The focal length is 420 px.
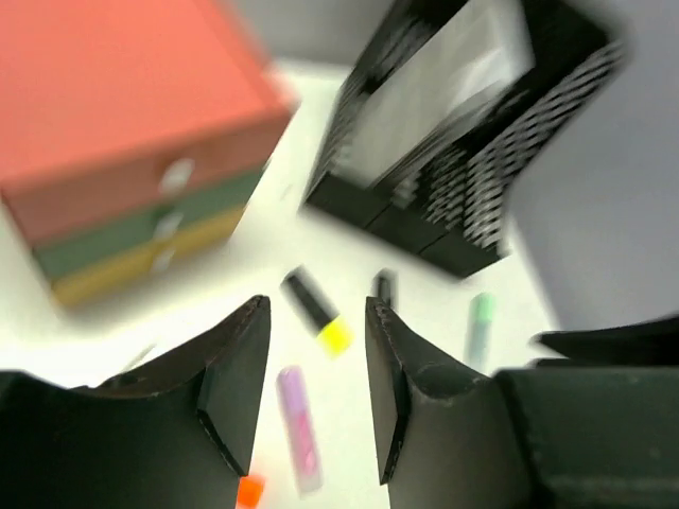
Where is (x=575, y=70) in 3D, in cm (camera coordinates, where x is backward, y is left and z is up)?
(-54.4, -32.2, 24.8)

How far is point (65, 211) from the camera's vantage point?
0.24 m

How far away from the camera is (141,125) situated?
0.809ft

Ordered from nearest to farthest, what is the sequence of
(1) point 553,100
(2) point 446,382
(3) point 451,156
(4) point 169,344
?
(2) point 446,382, (4) point 169,344, (1) point 553,100, (3) point 451,156

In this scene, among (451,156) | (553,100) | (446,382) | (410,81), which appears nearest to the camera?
(446,382)

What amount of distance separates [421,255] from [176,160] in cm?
37.5

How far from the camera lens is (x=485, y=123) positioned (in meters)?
0.66

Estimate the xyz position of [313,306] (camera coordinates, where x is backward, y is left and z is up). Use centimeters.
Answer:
(-48.1, 2.1, -5.6)

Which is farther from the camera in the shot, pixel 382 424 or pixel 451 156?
pixel 451 156

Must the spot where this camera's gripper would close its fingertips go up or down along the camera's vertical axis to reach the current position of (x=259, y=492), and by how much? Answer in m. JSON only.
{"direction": "down", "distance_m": 0.199}

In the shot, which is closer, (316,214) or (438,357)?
(438,357)

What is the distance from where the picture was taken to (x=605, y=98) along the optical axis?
0.60m

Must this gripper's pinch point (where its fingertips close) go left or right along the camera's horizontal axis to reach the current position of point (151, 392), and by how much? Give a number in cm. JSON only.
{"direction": "left", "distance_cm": 2.3}

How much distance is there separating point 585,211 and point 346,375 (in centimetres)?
45.9

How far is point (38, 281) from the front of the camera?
15.22 inches

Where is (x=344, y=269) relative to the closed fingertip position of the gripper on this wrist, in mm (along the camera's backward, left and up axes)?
(-386, -22, 2)

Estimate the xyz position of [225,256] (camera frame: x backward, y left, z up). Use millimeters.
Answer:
(-475, 121, 3)

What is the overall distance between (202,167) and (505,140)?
50.6 centimetres

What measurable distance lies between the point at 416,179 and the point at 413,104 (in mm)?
181

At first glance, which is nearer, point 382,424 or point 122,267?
point 382,424

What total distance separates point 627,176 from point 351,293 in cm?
43.1

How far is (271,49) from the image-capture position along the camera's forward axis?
61.3cm

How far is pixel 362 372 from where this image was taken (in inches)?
19.18

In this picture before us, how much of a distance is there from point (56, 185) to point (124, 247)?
0.403 feet

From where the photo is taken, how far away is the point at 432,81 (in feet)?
1.51

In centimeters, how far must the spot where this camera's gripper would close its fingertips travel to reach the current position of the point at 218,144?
17.8

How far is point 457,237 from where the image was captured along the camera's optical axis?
0.51 meters
